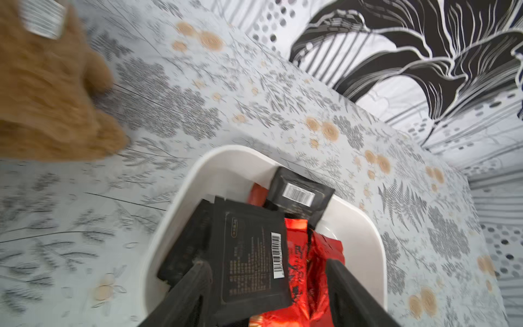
Gripper-to-storage box @ (223,154) alignment offset, please.
A: left 4 cm; up 1 cm
B: right 4 cm; up 1 cm
-> A
How far away is the black barcoded tea bag @ (248,254) from the hand's fingertips?
A: 1 cm
B: 6 cm
C: 3 cm
-> B
Distance of the storage box @ (223,154) from the lens?
A: 6 cm
B: 3 cm
C: 10 cm
D: 19 cm
-> D
